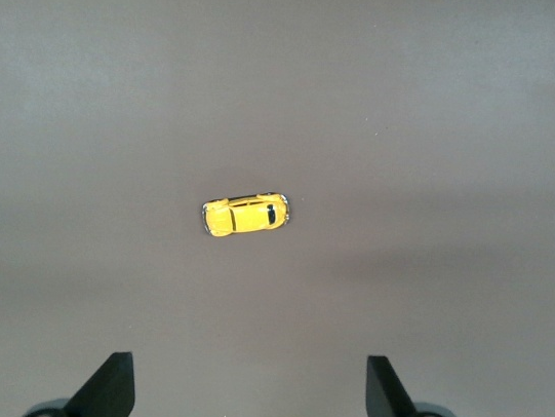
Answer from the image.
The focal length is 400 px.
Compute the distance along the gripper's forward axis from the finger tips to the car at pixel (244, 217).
344 mm.
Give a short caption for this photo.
Small vehicle on a plain surface
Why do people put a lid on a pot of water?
A lid traps heat so the water boils faster.
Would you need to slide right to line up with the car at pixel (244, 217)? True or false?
False.
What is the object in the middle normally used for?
It is normally used for play or for display in a collection.
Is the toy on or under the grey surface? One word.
On
